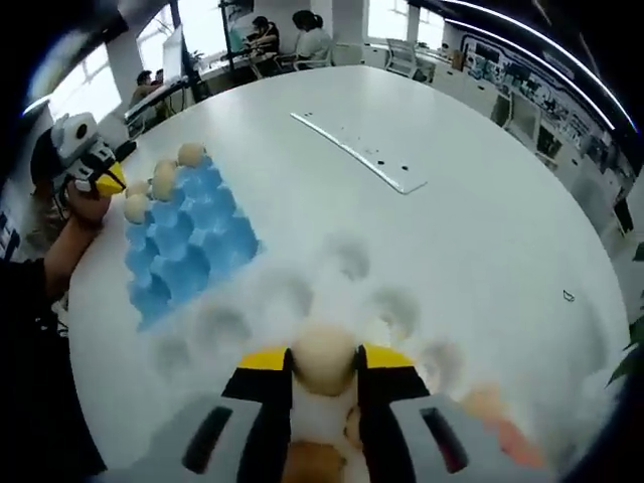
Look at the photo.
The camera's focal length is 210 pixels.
Q: Find the depth of pixel (500,174).
A: Approx. 26.7 cm.
Q: In this picture, how far from the camera is pixel (339,224)?
A: Approx. 20.7 cm.
Q: Between pixel (454,374) and pixel (233,81), which is at greater depth?
A: Pixel (233,81).
Q: Can you tell how far pixel (386,193) is from the camera?
A: Approx. 23.0 cm.
Q: Of pixel (319,143) and pixel (457,304), which sits deeper in the scene?
A: Pixel (319,143).
Q: What's the distance between pixel (339,224) and pixel (233,81)?
A: Approx. 214.0 cm.
Q: What's the distance between pixel (500,174) and pixel (319,143)?
A: Approx. 32.6 cm.
Q: Kindly provide the distance between pixel (454,374) and pixel (386,193).
A: Approx. 19.5 cm.
